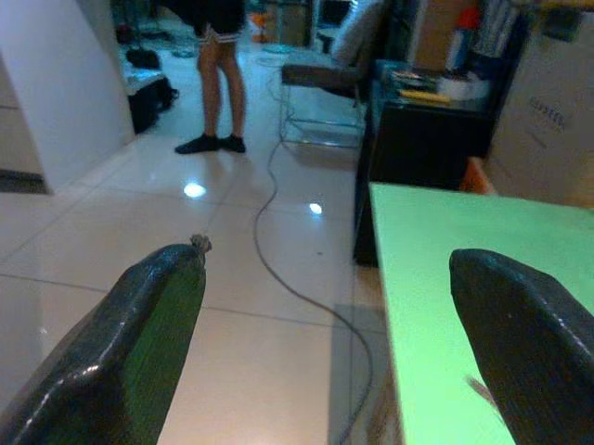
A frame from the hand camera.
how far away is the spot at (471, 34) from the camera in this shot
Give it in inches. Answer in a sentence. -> Looking through the camera, the spot at (471, 34) is about 43.1 inches away.
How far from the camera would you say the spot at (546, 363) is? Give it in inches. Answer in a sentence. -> The distance between the lens and the spot at (546, 363) is 2.6 inches.
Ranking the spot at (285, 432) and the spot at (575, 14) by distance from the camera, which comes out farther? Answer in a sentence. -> Out of the spot at (285, 432) and the spot at (575, 14), the one further from the camera is the spot at (285, 432).
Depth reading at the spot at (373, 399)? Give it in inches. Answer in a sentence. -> In camera coordinates, the spot at (373, 399) has a depth of 33.7 inches.
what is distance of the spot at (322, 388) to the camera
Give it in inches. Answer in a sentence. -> Along the camera's viewing axis, the spot at (322, 388) is 34.0 inches out.
